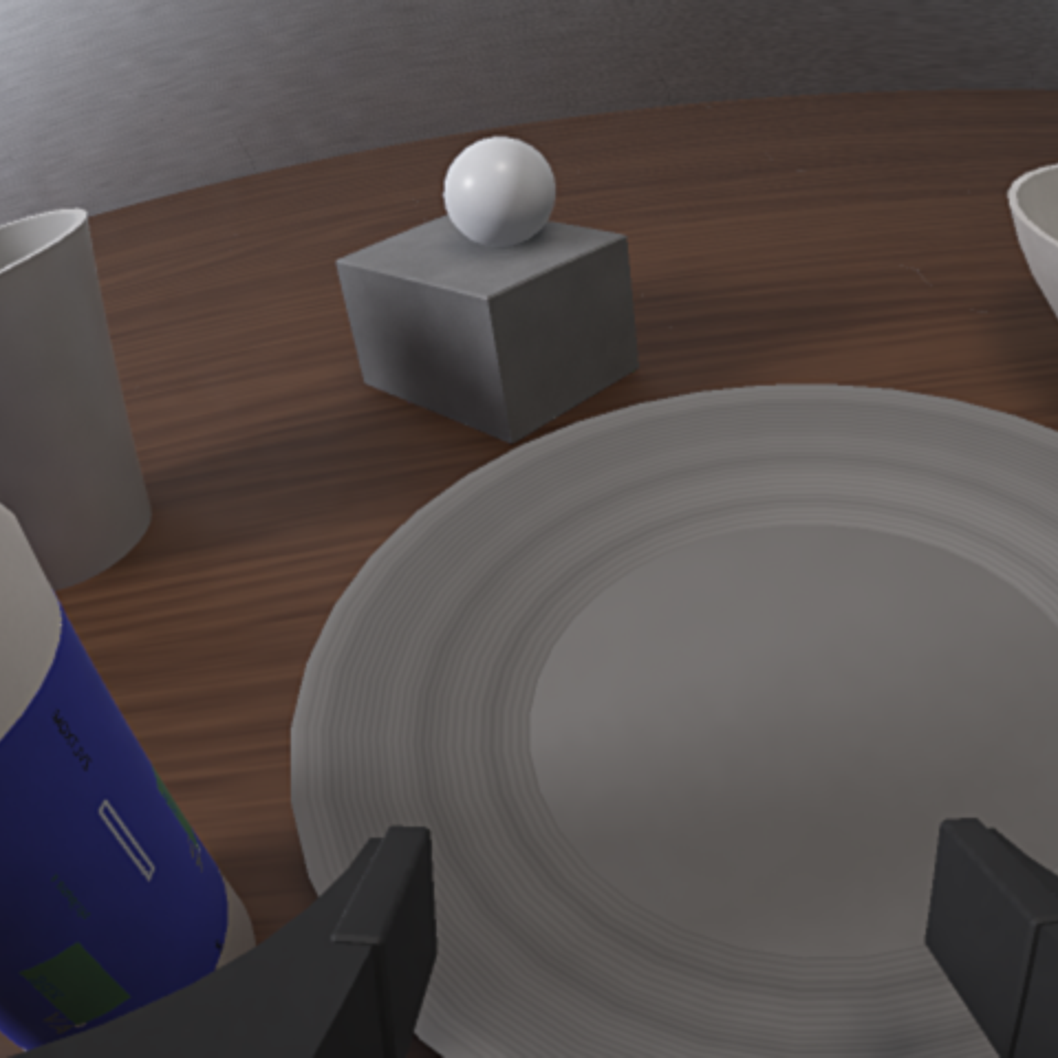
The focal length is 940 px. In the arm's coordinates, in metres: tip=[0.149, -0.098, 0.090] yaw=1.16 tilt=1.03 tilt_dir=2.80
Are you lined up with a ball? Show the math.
Ball: at (499, 192)
Where the gripper would land if it went straight down: (696, 1036)
Offset right in the picture ≈ -0.042 m
Offset up in the picture ≈ 0.248 m
Picture right, in the arm's axes = (cos(yaw), sin(yaw)) = (cos(1.16), sin(1.16)) = (0.399, 0.917)
Picture up, in the arm's axes = (-sin(yaw), cos(yaw)) = (-0.917, 0.399)
Move = offset right × picture right + offset up × picture up = -0.042 × (0.399, 0.917) + 0.248 × (-0.917, 0.399) = (-0.244, 0.060) m
New position = tip + move = (0.149, -0.098) + (-0.244, 0.060) = (-0.095, -0.038) m
Distance to move = √((-0.244)² + 0.060²) = 0.251 m
Lined up (within 0.02 m)? 0.251 ≥ 0.02, so no
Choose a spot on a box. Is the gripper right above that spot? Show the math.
Box: at (492, 322)
Where the gripper would land if it went straight down: (696, 1036)
Offset right in the picture ≈ -0.046 m
Offset up in the picture ≈ 0.215 m
Picture right, in the arm's axes = (cos(yaw), sin(yaw)) = (cos(1.16), sin(1.16)) = (0.399, 0.917)
Picture up, in the arm's axes = (-sin(yaw), cos(yaw)) = (-0.917, 0.399)
Move = offset right × picture right + offset up × picture up = -0.046 × (0.399, 0.917) + 0.215 × (-0.917, 0.399) = (-0.216, 0.044) m
New position = tip + move = (0.149, -0.098) + (-0.216, 0.044) = (-0.067, -0.054) m
Distance to move = √((-0.216)² + 0.044²) = 0.220 m
Lined up (within 0.02 m)? 0.220 ≥ 0.02, so no
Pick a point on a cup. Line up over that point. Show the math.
Cup: at (16, 384)
Where the gripper would land if it went straight down: (696, 1036)
Offset right in the picture ≈ -0.179 m
Offset up in the picture ≈ 0.153 m
Picture right, in the arm's axes = (cos(yaw), sin(yaw)) = (cos(1.16), sin(1.16)) = (0.399, 0.917)
Picture up, in the arm's axes = (-sin(yaw), cos(yaw)) = (-0.917, 0.399)
Move = offset right × picture right + offset up × picture up = -0.179 × (0.399, 0.917) + 0.153 × (-0.917, 0.399) = (-0.212, -0.103) m
New position = tip + move = (0.149, -0.098) + (-0.212, -0.103) = (-0.063, -0.201) m
Distance to move = √((-0.212)² + (-0.103)²) = 0.236 m
Lined up already (within 0.02 m)? 0.236 ≥ 0.02, so no
